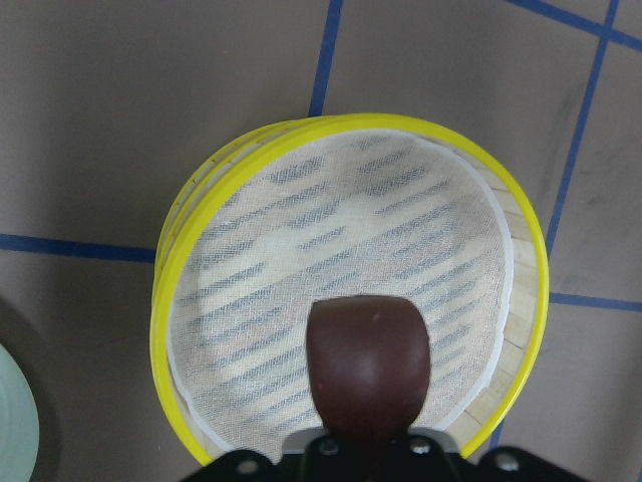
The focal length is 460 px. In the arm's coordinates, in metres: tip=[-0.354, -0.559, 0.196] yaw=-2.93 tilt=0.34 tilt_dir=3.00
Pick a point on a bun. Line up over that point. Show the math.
Bun: at (367, 366)
Spot straight below the gripper: (284, 304)
Gap right in the image ≈ -0.009 m, after correcting for the viewing angle (in raw pixels, the point is right of the landing spot)
Gap up in the image ≈ 0.032 m, after correcting for the viewing angle (in raw pixels, the point is below the landing spot)
Image right, in the arm's axes = (cos(yaw), sin(yaw)) = (cos(-2.93), sin(-2.93)) = (-0.978, -0.210)
Image up, in the arm's axes = (-sin(yaw), cos(yaw)) = (0.210, -0.978)
Move = gap right * image right + gap up * image up = -0.009 * (-0.978, -0.210) + 0.032 * (0.210, -0.978) = (0.016, -0.029) m
Target = tip + move = (-0.354, -0.559) + (0.016, -0.029) = (-0.338, -0.588) m
Length of the move = sqrt(0.016^2 + (-0.029)^2) = 0.033 m
Already lined up (within 0.02 m)? 0.033 >= 0.02, so no
